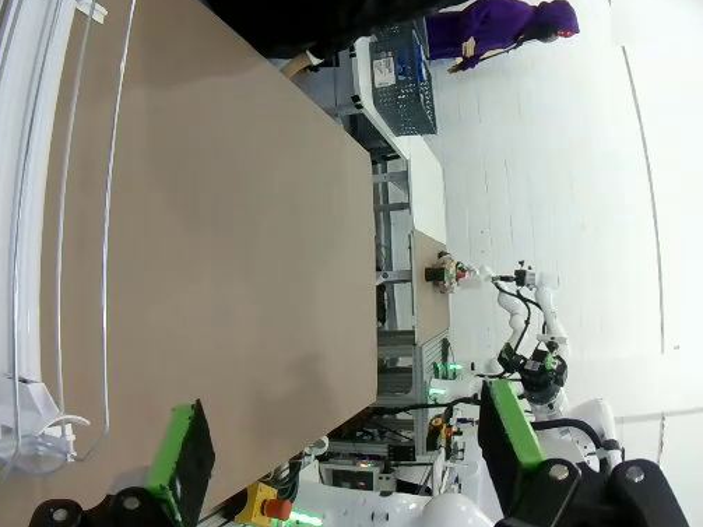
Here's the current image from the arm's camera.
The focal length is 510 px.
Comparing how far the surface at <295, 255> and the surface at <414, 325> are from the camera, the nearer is the surface at <295, 255>.
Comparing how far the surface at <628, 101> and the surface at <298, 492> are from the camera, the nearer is the surface at <298, 492>.
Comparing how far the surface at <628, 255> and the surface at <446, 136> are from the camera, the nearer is the surface at <628, 255>.
